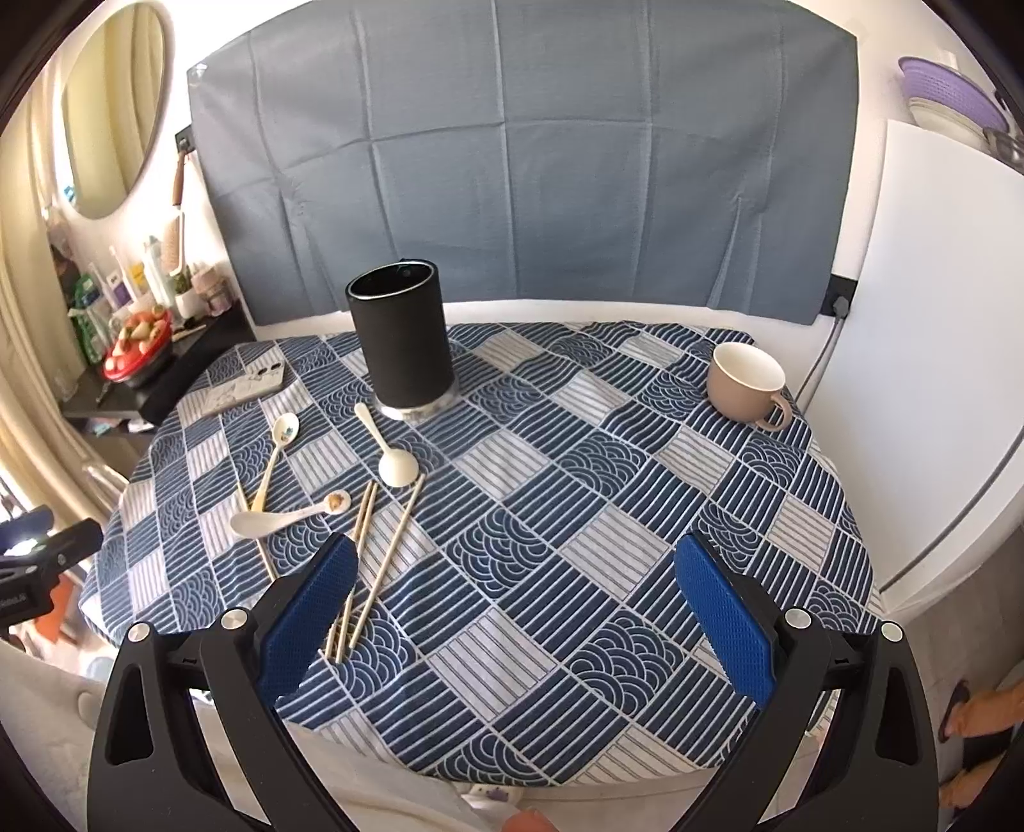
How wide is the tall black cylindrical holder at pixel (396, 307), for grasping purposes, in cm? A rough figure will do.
It measures about 10 centimetres.
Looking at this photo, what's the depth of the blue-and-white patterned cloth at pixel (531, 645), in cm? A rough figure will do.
Its depth is about 28 centimetres.
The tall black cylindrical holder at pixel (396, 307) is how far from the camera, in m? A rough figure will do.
Roughly 0.38 metres from the viewpoint.
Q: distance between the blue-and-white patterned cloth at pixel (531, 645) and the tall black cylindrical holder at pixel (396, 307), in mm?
Straight line: 338 millimetres.
